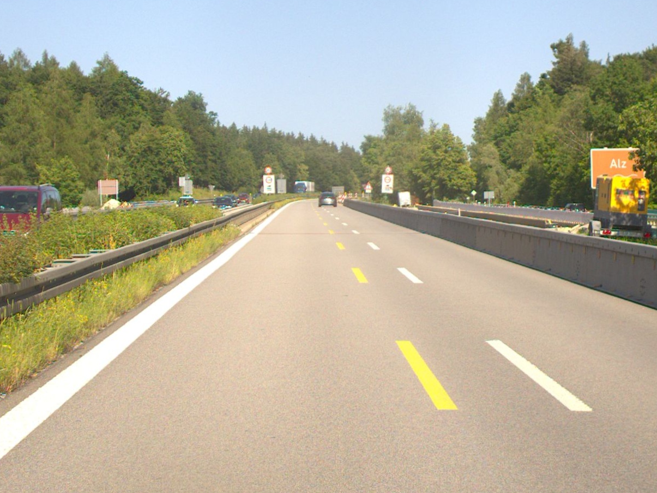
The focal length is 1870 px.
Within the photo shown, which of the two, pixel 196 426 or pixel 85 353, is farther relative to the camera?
pixel 85 353

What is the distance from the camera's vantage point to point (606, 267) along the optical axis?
2985cm

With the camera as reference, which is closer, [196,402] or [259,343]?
[196,402]

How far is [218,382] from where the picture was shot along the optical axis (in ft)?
48.6

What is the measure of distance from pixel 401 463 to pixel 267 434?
1.44 meters

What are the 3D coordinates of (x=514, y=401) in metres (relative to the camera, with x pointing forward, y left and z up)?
(13.47, -1.34, -1.10)

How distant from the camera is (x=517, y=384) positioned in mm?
14596

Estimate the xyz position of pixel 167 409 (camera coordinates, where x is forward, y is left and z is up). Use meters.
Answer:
(12.88, 1.11, -1.11)

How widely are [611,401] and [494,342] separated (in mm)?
5120

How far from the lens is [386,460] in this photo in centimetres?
1045

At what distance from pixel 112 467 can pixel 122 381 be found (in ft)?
14.5

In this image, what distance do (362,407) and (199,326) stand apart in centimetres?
753

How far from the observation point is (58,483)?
981cm

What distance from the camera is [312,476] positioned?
9.99 m

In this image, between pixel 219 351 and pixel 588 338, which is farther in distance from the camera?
pixel 588 338

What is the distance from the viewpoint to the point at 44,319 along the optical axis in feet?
54.7

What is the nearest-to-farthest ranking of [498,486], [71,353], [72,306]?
[498,486] < [71,353] < [72,306]

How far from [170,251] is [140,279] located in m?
7.05

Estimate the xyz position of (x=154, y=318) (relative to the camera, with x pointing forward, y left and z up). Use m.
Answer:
(21.61, 2.02, -0.82)

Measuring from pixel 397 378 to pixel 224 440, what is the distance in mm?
3952

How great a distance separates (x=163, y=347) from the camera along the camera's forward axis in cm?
1791

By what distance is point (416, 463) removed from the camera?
10.4m

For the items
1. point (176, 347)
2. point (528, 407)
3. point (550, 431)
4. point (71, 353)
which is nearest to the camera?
point (550, 431)
